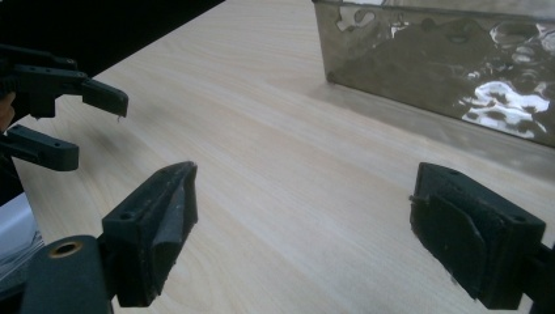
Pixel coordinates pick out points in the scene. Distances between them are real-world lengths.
Measured point to point, pixel (351, 26) and pixel (375, 174) are 11.1 cm apart.
From the viewpoint of this photo, pixel (128, 62) is 44.4 cm away.
Pixel (410, 115) lies at roughly 21.9 cm from the camera.
